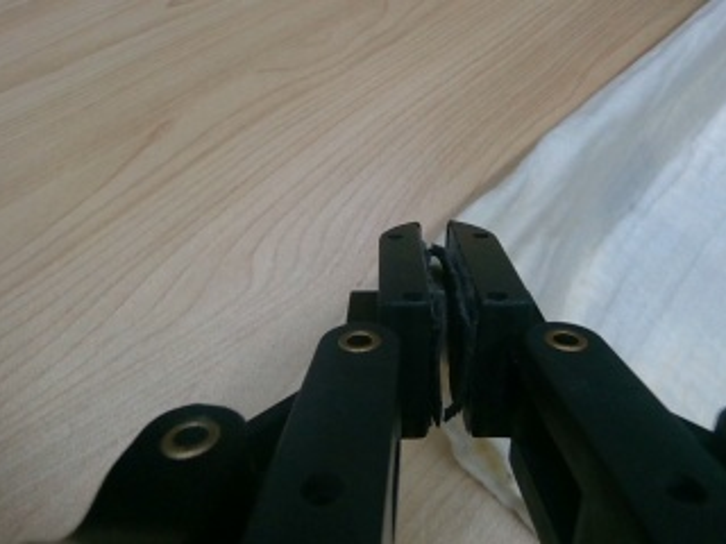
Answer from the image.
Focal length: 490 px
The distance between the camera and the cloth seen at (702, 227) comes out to 181 mm.
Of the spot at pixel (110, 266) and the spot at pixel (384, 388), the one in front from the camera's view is the spot at pixel (384, 388).
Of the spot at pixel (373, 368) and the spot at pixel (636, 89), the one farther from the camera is the spot at pixel (636, 89).
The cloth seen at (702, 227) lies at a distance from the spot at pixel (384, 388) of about 176 mm.
